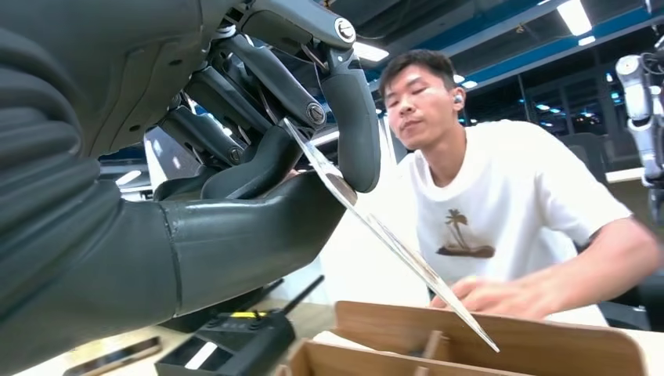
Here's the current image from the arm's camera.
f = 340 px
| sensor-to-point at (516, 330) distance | 18 centimeters |
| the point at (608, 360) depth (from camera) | 15 centimeters |
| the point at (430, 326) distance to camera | 21 centimeters |
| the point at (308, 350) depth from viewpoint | 25 centimeters |
